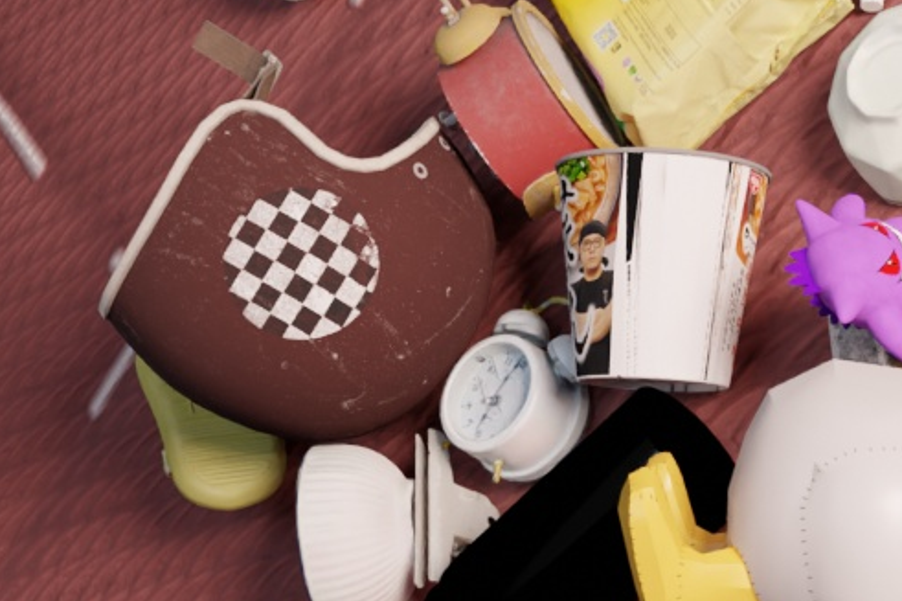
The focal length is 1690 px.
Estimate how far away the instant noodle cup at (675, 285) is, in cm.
94.9
